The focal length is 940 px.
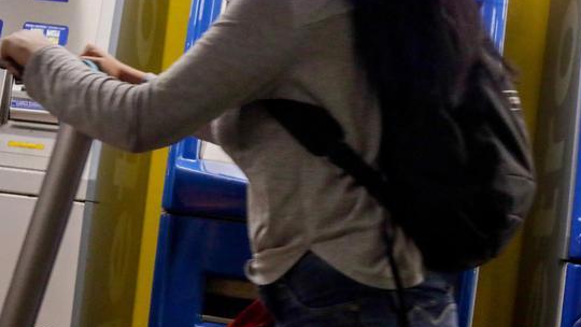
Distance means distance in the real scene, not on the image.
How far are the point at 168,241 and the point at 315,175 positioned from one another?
1023 mm

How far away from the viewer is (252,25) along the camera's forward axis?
105 centimetres

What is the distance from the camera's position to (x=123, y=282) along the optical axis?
2.51 m

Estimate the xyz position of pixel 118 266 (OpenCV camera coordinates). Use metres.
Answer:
(-0.45, 0.27, 2.42)

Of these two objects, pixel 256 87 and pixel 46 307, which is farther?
pixel 46 307

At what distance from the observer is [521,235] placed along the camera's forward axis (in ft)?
8.87

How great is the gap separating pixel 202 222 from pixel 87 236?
259 millimetres

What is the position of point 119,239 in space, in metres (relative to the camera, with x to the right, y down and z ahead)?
(-0.44, 0.20, 2.40)

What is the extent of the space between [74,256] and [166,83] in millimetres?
1044

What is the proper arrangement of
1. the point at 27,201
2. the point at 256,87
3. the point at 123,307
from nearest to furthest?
1. the point at 256,87
2. the point at 27,201
3. the point at 123,307

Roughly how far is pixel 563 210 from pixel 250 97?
1282mm

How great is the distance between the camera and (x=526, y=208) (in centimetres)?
115

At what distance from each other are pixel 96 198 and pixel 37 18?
42cm

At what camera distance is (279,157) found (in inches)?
43.8

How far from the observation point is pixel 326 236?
1070 millimetres

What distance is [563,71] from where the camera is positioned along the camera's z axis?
240 cm

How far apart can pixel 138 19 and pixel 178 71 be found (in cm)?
132

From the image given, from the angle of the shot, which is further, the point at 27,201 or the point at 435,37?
the point at 27,201

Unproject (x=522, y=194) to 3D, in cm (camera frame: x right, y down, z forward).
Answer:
(27, 4, 112)

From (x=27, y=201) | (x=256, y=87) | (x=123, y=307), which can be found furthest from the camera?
(x=123, y=307)

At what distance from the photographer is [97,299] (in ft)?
7.26

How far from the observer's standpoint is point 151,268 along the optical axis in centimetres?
276

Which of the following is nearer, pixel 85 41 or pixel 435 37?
pixel 435 37
